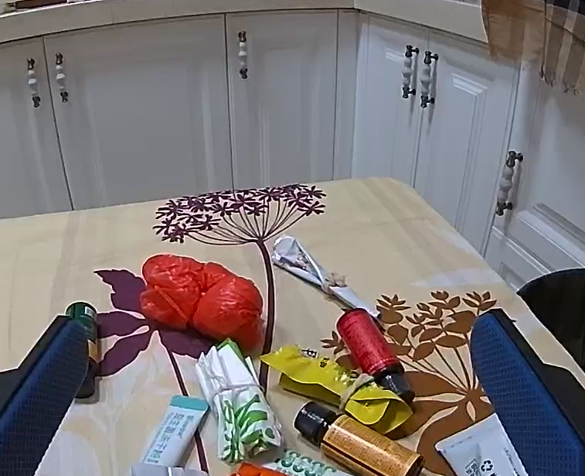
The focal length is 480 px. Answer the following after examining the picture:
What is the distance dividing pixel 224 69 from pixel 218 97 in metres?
0.073

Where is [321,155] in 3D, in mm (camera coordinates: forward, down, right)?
(1324, -230, 81)

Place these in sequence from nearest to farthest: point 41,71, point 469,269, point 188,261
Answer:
1. point 188,261
2. point 469,269
3. point 41,71

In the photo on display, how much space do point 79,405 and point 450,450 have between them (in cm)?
21.7

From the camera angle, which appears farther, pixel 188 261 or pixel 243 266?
pixel 243 266

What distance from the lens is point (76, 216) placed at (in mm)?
448

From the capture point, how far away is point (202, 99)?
44.12 inches

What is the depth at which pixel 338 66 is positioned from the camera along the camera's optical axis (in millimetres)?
1190

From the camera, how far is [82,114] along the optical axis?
1.031m

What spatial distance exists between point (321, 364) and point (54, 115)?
1003 millimetres

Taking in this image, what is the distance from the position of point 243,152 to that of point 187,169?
15.7 cm

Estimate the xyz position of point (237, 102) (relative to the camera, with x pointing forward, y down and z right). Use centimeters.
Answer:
(115.5, -33.9, -13.8)

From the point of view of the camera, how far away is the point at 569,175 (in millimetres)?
630

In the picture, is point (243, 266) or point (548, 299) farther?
point (548, 299)

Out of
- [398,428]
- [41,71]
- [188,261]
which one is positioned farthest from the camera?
[41,71]

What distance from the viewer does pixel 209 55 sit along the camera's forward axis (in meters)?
1.064

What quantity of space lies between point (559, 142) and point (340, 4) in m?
0.696

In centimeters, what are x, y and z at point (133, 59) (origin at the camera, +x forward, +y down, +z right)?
(100.7, -41.0, -37.3)

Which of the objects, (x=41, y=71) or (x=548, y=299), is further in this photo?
(x=41, y=71)

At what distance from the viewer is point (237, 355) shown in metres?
0.275

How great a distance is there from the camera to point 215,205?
46.4 centimetres

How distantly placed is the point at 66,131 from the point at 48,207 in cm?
21.9

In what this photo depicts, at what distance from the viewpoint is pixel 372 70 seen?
1.130 metres
